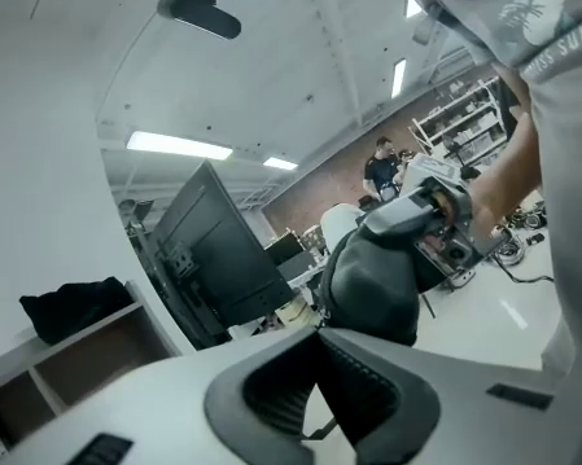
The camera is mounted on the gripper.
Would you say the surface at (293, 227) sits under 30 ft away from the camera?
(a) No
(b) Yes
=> b
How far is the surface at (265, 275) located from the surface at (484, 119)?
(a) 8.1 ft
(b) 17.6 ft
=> b
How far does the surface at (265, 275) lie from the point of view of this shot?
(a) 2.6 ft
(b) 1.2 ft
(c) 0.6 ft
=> a
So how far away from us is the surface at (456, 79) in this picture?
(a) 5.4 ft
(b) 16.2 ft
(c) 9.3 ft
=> c
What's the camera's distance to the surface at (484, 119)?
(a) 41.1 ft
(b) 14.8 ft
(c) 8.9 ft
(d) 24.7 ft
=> c
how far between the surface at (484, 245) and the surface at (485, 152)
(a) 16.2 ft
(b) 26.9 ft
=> a
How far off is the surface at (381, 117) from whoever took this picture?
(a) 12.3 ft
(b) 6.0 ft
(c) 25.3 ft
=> a
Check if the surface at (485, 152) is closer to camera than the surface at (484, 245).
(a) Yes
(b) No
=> b
